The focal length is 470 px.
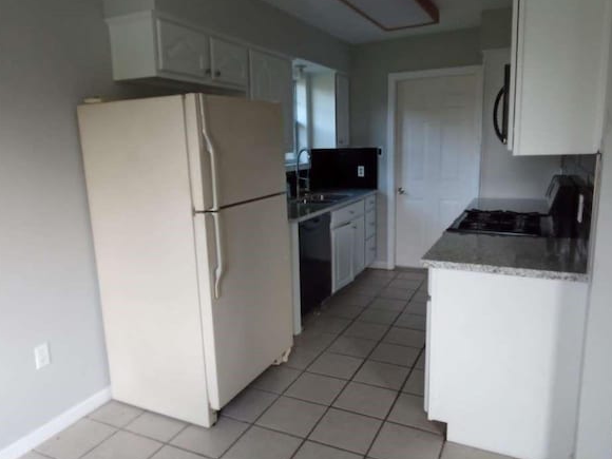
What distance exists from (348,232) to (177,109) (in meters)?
2.37

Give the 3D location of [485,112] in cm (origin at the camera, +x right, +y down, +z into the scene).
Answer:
(146, -95, 382)

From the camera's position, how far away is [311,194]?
4416 mm

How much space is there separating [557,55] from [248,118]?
1.36 metres

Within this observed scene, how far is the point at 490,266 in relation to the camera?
1889 mm

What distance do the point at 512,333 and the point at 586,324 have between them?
31 cm

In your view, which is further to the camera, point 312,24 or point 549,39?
point 312,24

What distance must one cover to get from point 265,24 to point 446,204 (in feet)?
8.20

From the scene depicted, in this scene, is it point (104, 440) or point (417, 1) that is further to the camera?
point (417, 1)

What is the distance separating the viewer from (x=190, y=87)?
9.24 ft

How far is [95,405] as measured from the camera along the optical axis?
2.46 metres

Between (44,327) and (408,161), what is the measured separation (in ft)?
11.9

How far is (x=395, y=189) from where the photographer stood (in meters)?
4.82

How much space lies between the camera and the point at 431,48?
4.42 m

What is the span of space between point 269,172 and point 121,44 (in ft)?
3.27

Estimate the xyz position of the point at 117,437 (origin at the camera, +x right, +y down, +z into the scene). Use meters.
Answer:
(-0.91, 1.00, 2.23)

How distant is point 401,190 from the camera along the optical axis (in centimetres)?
483

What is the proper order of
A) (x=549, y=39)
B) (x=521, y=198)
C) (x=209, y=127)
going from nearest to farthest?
(x=549, y=39), (x=209, y=127), (x=521, y=198)

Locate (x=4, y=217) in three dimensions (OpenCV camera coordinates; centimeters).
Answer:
(-129, -5, 197)

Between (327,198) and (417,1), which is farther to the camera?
(327,198)

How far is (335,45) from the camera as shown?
14.3 ft

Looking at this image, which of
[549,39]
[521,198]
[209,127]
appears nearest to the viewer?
[549,39]

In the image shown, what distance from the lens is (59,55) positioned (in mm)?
2157
